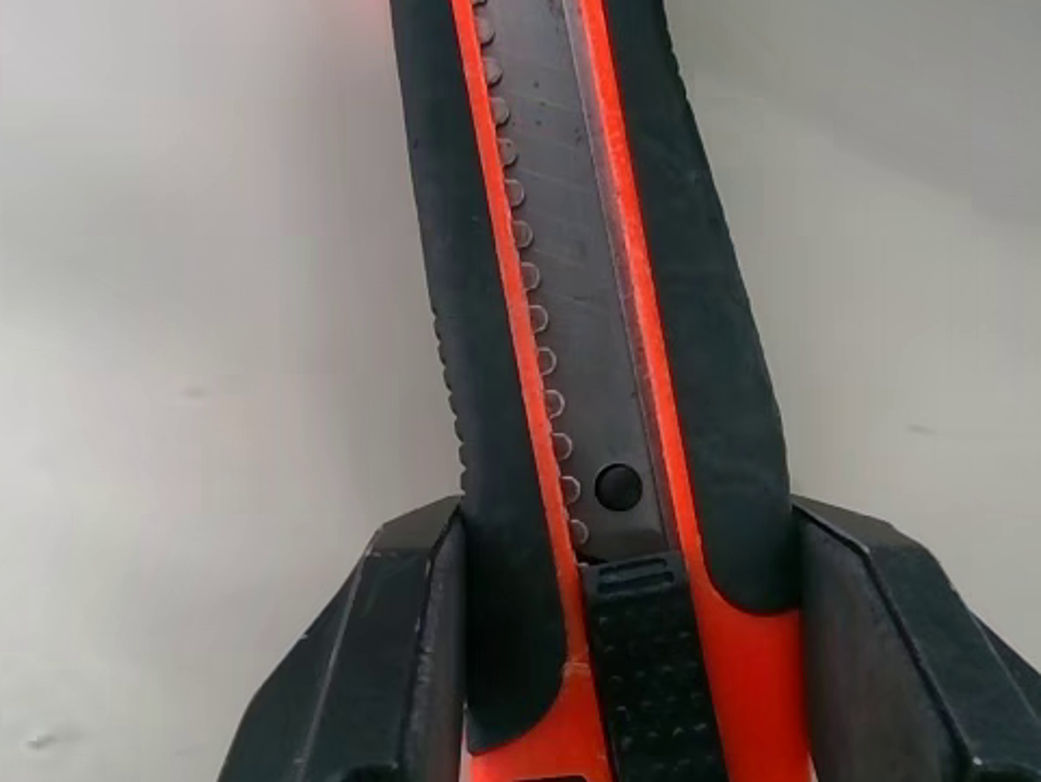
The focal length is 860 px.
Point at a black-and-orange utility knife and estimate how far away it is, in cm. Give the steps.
Location: (635, 718)
Edges: (464, 472), (783, 439)
Size in pixels = √((783 - 464)² + (472 - 439)²) = 321 px
Physical size ≈ 3.4 cm
Depth = focal length × physical size / size in pixels = 860 × 3.4 / 321 = 9.1 cm
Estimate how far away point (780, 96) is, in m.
0.100
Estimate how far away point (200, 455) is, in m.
0.103
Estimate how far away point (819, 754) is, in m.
0.086
